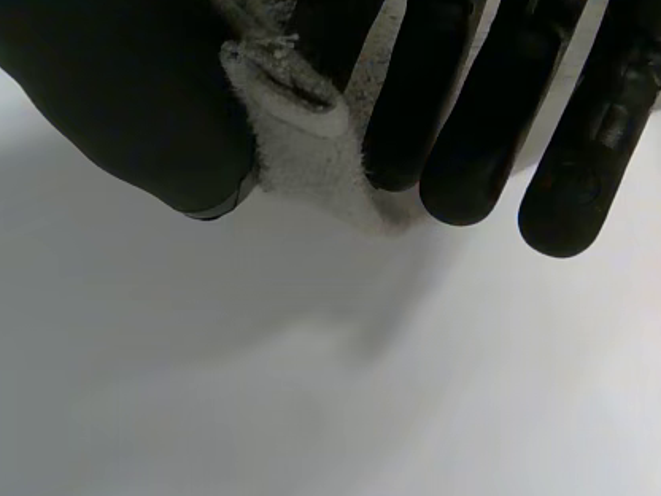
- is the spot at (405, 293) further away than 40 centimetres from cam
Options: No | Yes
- No
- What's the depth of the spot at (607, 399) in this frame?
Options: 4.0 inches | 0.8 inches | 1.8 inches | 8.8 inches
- 8.8 inches
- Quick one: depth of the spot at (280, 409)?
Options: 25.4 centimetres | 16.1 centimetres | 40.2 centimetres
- 16.1 centimetres
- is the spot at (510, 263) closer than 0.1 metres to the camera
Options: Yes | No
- No
